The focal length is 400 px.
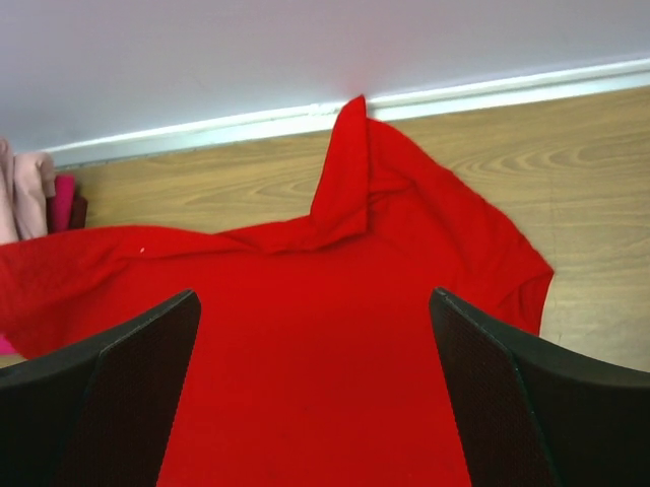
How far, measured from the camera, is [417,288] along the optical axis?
38.3cm

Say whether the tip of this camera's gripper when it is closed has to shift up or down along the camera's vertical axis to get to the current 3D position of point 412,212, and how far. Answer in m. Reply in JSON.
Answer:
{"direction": "up", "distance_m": 0.052}

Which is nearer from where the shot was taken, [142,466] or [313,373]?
[142,466]

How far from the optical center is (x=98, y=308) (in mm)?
501

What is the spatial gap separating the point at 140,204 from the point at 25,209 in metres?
0.124

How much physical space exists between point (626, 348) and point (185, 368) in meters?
0.349

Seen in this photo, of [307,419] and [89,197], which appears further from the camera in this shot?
[89,197]

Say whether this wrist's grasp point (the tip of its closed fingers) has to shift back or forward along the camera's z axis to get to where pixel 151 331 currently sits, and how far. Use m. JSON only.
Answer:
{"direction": "back", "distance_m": 0.039}

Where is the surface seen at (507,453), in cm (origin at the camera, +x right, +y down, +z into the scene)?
(3.9, 4.5, 8.5)

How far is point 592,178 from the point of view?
0.354 meters

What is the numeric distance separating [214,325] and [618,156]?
0.430 m

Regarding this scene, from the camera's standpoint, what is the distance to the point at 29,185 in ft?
1.546

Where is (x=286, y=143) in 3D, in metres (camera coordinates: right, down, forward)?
(-0.048, -0.119, 0.464)

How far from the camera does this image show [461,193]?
0.365 m

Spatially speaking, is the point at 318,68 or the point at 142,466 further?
the point at 318,68

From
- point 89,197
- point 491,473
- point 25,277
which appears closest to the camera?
point 491,473

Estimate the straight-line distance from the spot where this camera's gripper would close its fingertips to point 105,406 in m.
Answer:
0.077

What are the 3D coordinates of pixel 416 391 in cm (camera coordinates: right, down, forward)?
(8.2, 13.4, 36.6)

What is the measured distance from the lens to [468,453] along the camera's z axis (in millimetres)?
110

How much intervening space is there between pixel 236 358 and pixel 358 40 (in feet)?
1.117

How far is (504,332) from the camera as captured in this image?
9.9 centimetres

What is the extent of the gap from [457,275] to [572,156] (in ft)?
0.496

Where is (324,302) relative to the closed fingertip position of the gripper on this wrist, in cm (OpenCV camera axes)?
(0.3, 3.9, 26.1)

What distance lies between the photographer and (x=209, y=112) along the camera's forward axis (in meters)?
0.493

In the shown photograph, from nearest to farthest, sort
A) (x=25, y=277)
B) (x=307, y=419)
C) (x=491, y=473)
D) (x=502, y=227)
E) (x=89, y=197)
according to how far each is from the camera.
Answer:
1. (x=491, y=473)
2. (x=502, y=227)
3. (x=307, y=419)
4. (x=25, y=277)
5. (x=89, y=197)

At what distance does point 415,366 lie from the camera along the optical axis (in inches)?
14.57

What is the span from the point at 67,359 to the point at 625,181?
41.8cm
